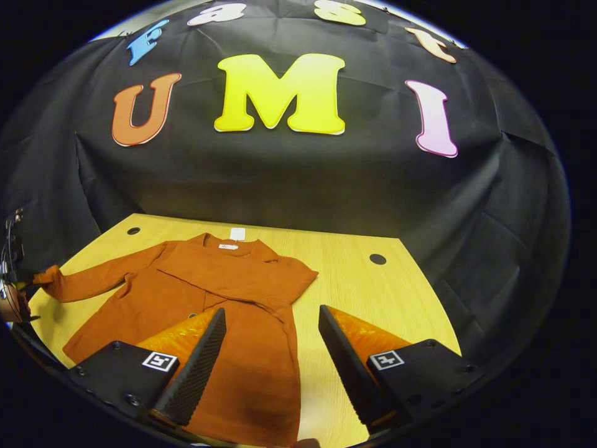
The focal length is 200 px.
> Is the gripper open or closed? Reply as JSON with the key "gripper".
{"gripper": "open"}
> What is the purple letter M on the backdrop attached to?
The letter M is actually yellow, and it is attached to a black cloth backdrop.
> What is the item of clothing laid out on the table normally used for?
Wearing on the upper body
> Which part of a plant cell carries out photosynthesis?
Photosynthesis takes place in the chloroplasts.
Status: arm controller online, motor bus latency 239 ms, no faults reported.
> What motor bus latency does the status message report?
The reported motor bus latency is 239 ms.
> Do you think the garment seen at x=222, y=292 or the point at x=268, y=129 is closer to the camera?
garment seen at x=222, y=292
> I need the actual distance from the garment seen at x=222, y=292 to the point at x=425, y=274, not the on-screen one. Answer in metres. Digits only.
0.845
